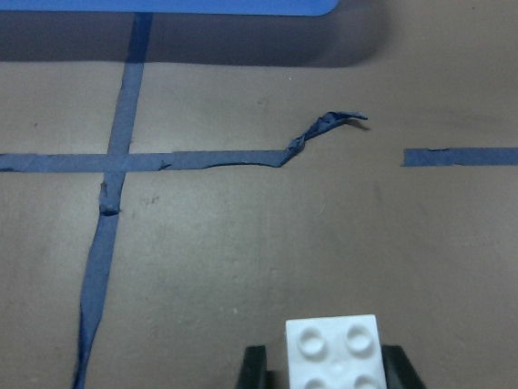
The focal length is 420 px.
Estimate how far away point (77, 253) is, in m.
0.179
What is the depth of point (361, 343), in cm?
14.2
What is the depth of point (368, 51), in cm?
23.4
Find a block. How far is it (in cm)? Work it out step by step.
Location: (336, 366)
Edge pixels: (289, 370), (381, 363)
Span in the image = sqrt((381 - 289)^2 + (370 - 363)^2) = 92 px
True span: about 3.1 cm
Distance from the camera = focal length * true span / span in the image = 420 * 3.1 / 92 = 14.2 cm
